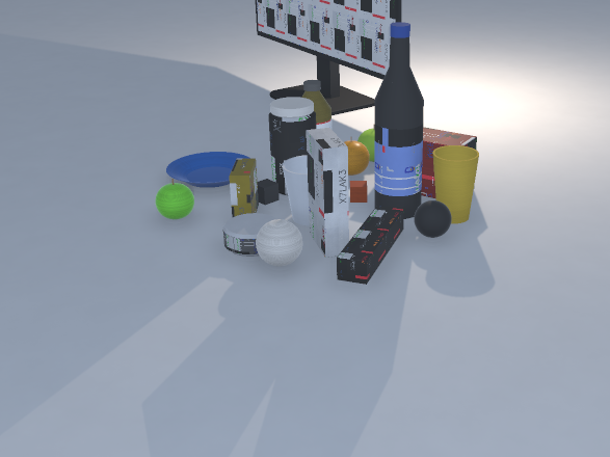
Q1. What is the distance between the cube seen at (267, 191) and the point at (405, 43), measured point to point?
A1. approximately 0.34 meters

Q2. Compute the depth of the cup seen at (455, 179) in camera coordinates.
A2. approximately 1.30 meters

Q3. Is the ball seen at (279, 242) nearer the camera than the cube seen at (267, 191), or is it the reverse?
A3. the ball

Q4. For the log: distance between the cup seen at (455, 179) and the point at (294, 38)?
A4. approximately 0.82 meters

Q5. Check: the point at (209, 168) nearer than 1.3 meters to camera?
A5. nope

Q6. Compared with the can seen at (244, 233), is the point at (294, 38) farther from the camera?
A6. yep

